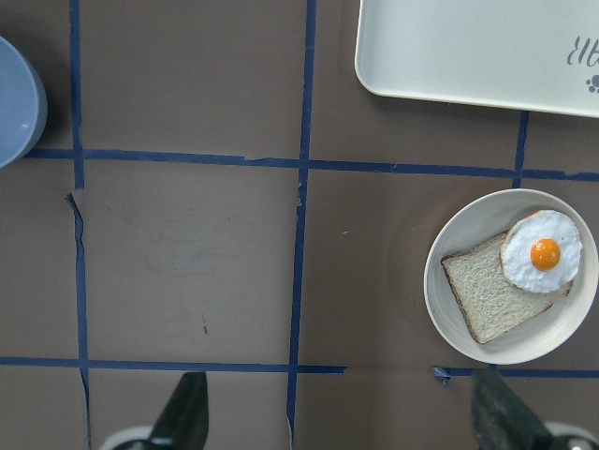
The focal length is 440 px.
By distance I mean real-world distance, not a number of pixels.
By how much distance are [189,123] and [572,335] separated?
19.77 inches

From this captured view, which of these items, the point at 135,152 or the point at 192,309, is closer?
the point at 135,152

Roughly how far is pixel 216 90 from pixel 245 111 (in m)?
0.035

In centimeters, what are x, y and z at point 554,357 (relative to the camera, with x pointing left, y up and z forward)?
(-29.9, -16.0, 52.7)

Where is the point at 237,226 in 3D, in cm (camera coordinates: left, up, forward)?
(7.7, -0.1, 48.0)

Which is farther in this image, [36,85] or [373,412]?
[373,412]

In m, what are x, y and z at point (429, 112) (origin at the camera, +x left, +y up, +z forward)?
(-0.129, 0.118, 0.463)

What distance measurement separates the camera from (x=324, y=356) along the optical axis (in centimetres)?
51.8

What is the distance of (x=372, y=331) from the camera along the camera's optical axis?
51.4 cm

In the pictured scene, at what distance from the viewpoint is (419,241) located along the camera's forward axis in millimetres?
495

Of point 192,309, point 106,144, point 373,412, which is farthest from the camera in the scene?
point 373,412

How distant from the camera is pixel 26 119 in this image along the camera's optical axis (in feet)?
1.433

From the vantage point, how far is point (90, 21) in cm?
42.7

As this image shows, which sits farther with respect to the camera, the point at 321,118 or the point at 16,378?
the point at 16,378

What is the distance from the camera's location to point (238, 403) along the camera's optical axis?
52.5 centimetres

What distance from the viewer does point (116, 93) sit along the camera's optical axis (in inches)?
17.45

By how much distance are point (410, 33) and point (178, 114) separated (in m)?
0.251

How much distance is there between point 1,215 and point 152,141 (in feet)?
0.594

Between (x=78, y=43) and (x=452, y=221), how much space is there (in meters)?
0.419

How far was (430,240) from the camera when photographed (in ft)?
1.627

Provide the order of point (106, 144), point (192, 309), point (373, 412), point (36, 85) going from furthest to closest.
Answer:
point (373, 412), point (192, 309), point (106, 144), point (36, 85)

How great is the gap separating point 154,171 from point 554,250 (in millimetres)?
427

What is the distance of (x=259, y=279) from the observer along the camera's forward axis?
49.5cm
